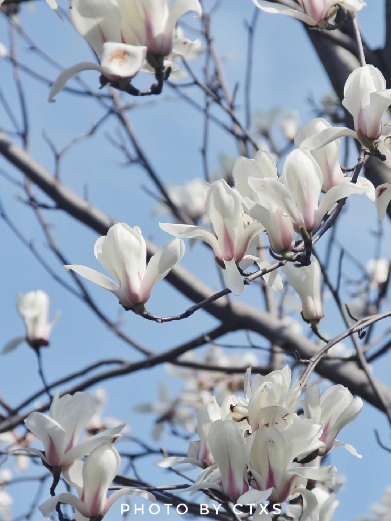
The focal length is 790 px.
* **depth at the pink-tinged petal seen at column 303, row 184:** 74.1 centimeters
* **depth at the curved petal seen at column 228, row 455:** 72.3 centimeters
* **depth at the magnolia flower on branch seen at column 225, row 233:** 77.4 centimeters
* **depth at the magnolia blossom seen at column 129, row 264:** 78.3 centimeters
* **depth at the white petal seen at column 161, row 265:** 77.2 centimeters
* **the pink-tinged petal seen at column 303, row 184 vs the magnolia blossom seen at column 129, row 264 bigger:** the magnolia blossom
